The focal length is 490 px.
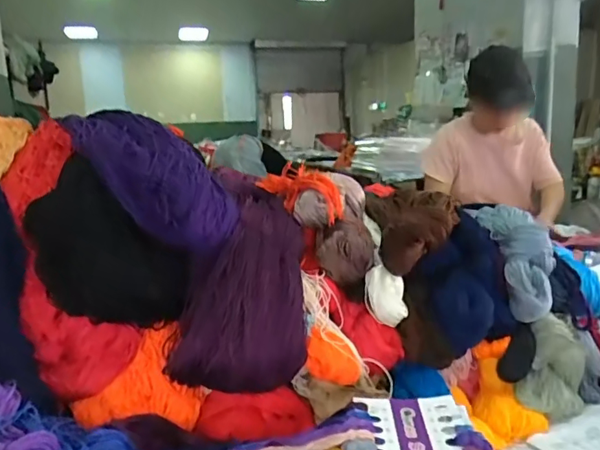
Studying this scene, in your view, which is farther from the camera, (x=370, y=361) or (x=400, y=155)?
(x=400, y=155)

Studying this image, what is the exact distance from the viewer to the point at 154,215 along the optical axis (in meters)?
0.496

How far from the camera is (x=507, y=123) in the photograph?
211.1 centimetres

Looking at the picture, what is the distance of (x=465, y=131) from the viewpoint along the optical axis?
223.7 centimetres

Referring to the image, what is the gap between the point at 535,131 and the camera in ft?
7.391

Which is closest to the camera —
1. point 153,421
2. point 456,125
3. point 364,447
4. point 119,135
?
point 364,447

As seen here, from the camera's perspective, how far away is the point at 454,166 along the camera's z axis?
2.503 meters

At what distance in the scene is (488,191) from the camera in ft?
8.421

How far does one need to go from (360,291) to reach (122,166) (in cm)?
29.5

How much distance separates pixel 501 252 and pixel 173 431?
0.432 metres

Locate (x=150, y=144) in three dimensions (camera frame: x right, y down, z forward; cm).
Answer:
(-16.8, -9.0, 55.3)

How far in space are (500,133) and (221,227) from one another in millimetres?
1991

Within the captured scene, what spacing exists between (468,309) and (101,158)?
441 millimetres

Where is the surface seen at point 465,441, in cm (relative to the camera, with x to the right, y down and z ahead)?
(12.3, 16.1, 36.3)

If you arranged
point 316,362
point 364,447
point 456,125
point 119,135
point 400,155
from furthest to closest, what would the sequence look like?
point 400,155
point 456,125
point 119,135
point 316,362
point 364,447

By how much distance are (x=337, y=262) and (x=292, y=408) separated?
0.160 metres

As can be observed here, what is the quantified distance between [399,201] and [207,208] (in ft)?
1.024

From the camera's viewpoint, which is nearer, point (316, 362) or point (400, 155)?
point (316, 362)

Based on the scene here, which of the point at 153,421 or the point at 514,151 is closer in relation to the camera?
the point at 153,421

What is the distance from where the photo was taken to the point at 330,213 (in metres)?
0.577

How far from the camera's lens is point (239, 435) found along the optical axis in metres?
0.478

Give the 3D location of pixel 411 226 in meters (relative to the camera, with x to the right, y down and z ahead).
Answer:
(0.120, 0.001, 0.527)

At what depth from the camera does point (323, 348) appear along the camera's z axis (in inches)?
19.71
